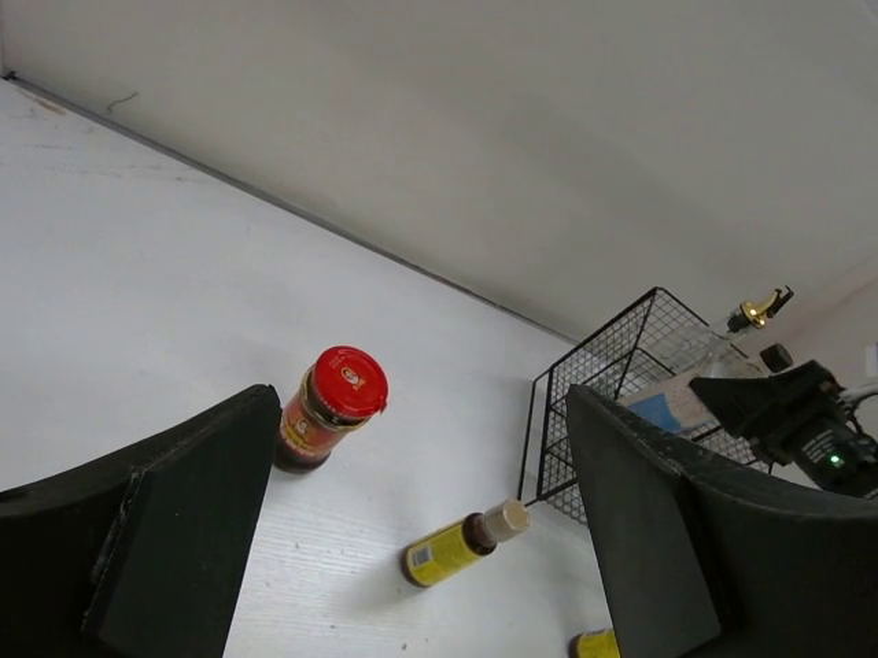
How far does the TCP still need to travel forward to reach the level of the red-lidded jar at 343,391? Report lengths in centimetres. Use a full sentence.
The approach-axis offset between the TCP and the red-lidded jar at 343,391 is 15.1 cm.

Which side of the fingers is the red-lidded jar at 343,391 on, and how far over? Report lengths in centimetres. Use a full sentence.
The left-right offset of the red-lidded jar at 343,391 with respect to the end effector is 7.1 cm to the left.

